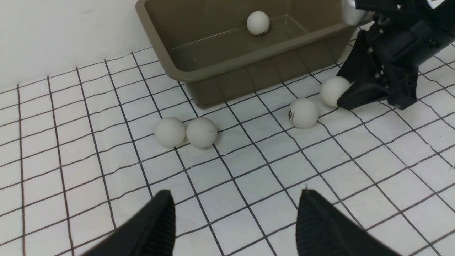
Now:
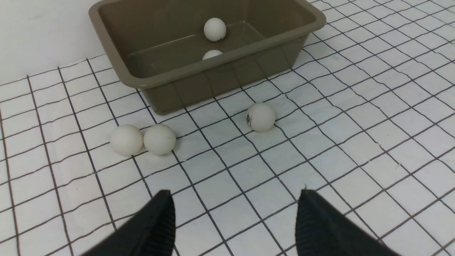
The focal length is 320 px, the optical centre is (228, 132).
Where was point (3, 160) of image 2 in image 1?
[55, 147]
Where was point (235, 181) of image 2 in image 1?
[276, 177]
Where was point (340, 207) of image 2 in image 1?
[386, 208]
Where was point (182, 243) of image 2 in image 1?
[223, 236]
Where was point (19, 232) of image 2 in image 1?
[70, 216]
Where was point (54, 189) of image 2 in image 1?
[101, 176]
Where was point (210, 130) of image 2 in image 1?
[251, 125]
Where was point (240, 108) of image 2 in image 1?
[282, 103]
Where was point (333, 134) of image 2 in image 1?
[380, 132]
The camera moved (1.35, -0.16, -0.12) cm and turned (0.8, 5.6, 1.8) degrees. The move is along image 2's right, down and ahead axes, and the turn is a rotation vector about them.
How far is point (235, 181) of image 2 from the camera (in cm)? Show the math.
In image 1: (276, 177)
Lens distortion: small
Without the rotation = (276, 177) rotated by (-0.8, -5.6, -1.8) degrees = (246, 180)
Disparity in x = 246 - 235 = 11 px
Pixels from centre = 246 - 228 = 18 px
Depth = (focal length · move right - pixels from centre · move ahead) / disparity = (320 · 1.35 - 18 · (-0.12)) / 11 = (432 - (-2.16)) / 11 = 434.16 / 11 = 39.5 cm
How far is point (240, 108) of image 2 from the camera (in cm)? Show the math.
In image 1: (282, 103)
Lens distortion: small
Without the rotation = (282, 103) rotated by (-0.8, -5.6, -1.8) degrees = (249, 107)
Disparity in x = 249 - 240 = 9 px, too small to triangulate
Depth by eye ≈ 48.4 cm
